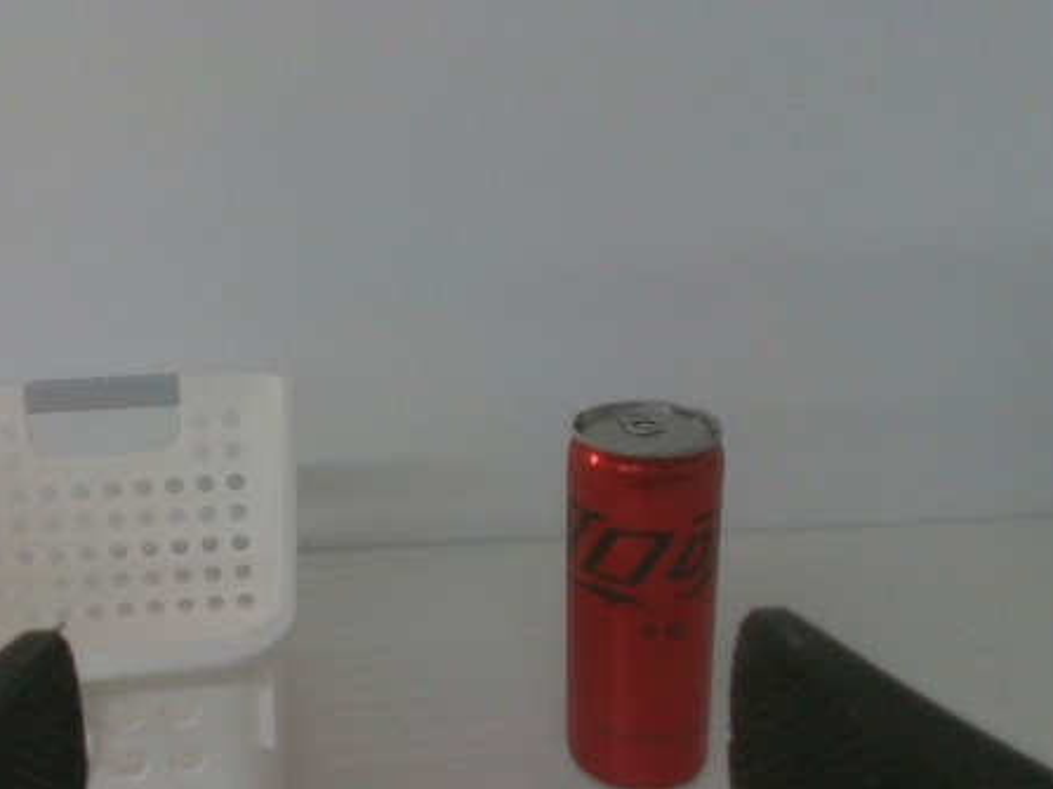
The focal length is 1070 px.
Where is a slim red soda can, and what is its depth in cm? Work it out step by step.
Pixel: (646, 597)
Endpoints: (565, 594), (713, 599)
Span in pixels = sqrt((713 - 565)**2 + (599 - 594)**2) = 148 px
Actual span ~ 5.5 cm
Depth = focal length * actual span / span in pixels = 1070 * 5.5 / 148 = 39.8 cm
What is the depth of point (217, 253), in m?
0.59
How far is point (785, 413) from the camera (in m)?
0.65
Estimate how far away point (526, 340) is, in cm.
61.7
